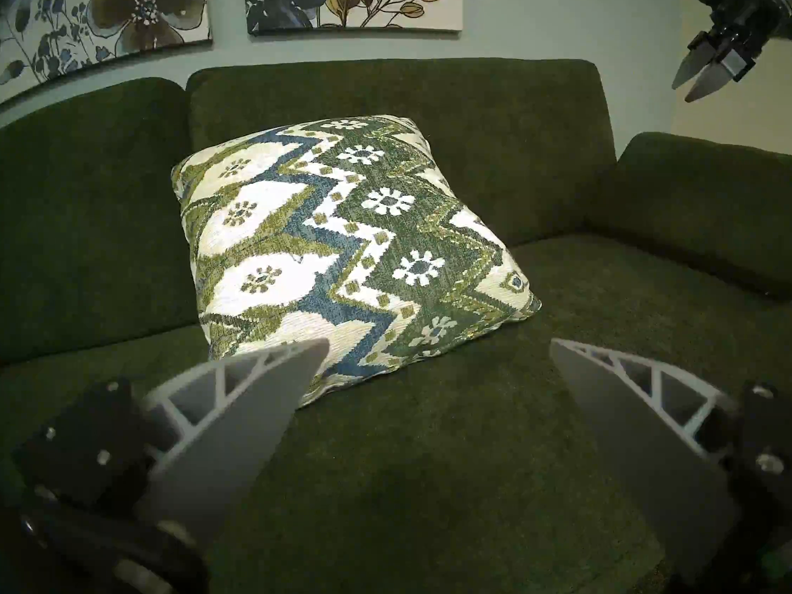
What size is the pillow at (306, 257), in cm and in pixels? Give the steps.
True size: about 32.6 cm
Endpoints: (197, 298), (459, 200)
Apparent size = sqrt((459 - 197)^2 + (298 - 200)^2) = 280 px
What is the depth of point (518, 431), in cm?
34.1
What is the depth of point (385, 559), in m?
0.23
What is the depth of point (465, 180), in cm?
71.2
